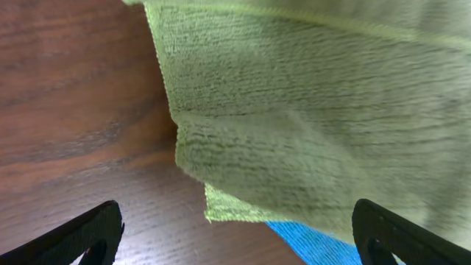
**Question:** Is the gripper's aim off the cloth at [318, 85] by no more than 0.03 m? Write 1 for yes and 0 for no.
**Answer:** 0

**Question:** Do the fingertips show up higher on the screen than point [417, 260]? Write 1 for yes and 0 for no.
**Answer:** 1

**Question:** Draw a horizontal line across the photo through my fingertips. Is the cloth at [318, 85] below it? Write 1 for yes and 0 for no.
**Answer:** 0

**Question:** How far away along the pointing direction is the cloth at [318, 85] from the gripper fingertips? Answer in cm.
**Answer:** 5.6 cm

